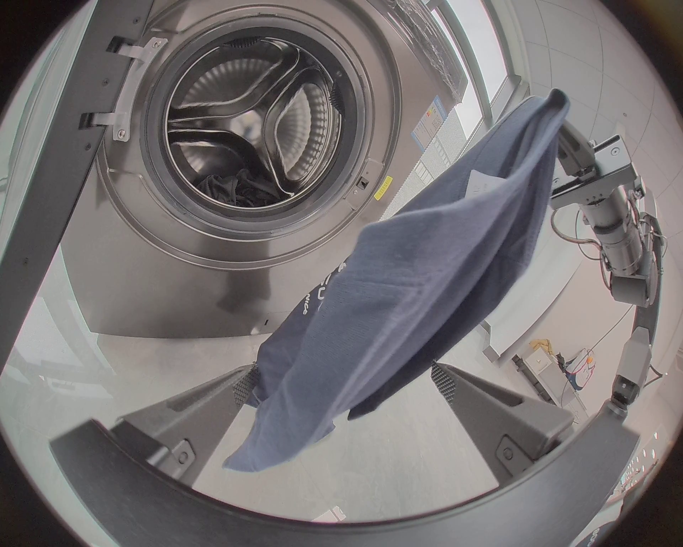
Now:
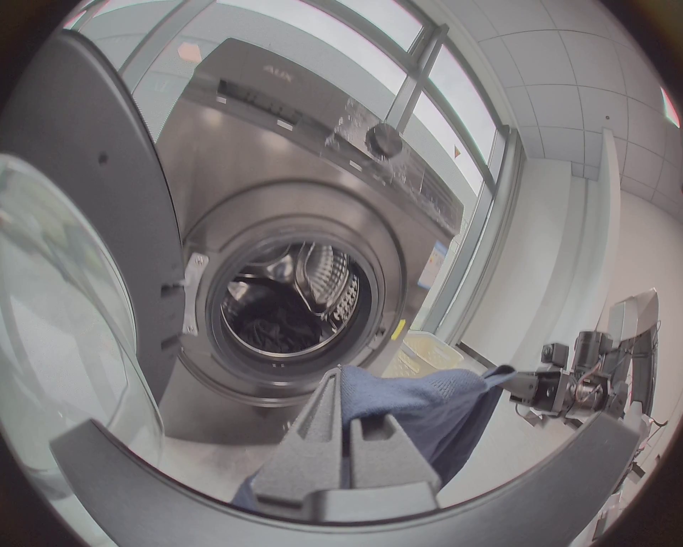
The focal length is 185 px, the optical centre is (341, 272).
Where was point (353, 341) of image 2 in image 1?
[326, 189]
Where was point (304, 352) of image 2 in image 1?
[264, 207]
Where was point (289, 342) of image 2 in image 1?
[247, 202]
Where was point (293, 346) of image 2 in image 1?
[251, 205]
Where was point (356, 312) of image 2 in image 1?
[335, 157]
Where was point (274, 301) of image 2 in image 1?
[236, 168]
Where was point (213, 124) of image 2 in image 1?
out of view
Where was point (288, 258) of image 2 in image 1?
[257, 116]
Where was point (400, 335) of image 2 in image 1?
[385, 196]
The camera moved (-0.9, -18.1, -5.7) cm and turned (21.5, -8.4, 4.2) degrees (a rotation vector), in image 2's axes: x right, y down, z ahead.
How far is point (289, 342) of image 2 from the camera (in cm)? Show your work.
Same point in image 1: (247, 202)
Lens distortion: too large to triangulate
Depth by eye ≈ 46.8 cm
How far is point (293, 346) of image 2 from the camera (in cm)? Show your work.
Same point in image 1: (251, 205)
Lens distortion: too large to triangulate
Depth by eye ≈ 46.5 cm
